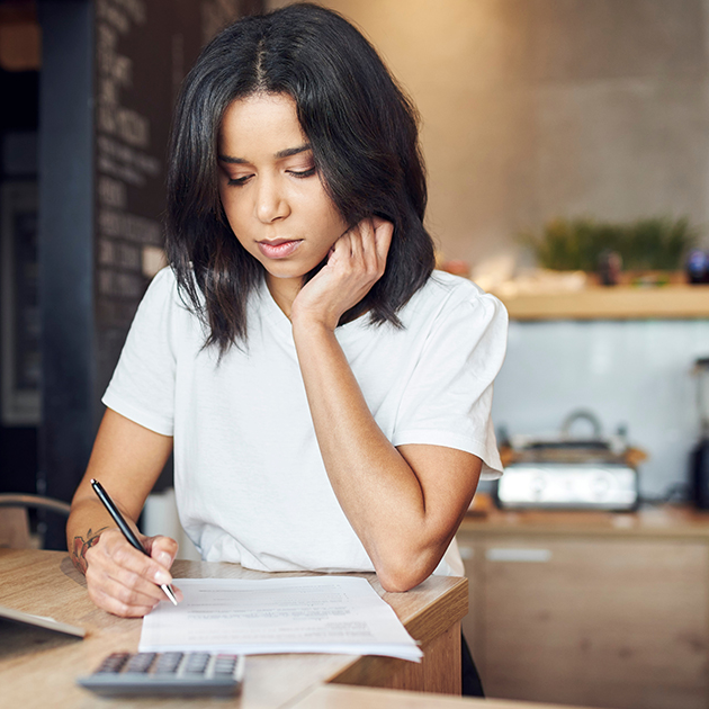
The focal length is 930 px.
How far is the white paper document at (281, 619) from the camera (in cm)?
88.6
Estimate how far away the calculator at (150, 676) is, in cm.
70.2
